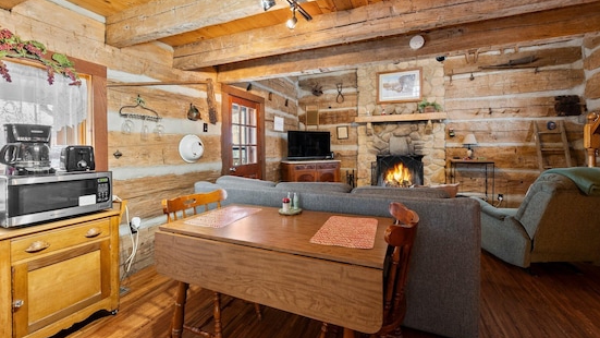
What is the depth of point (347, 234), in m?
1.332
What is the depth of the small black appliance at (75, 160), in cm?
176.2
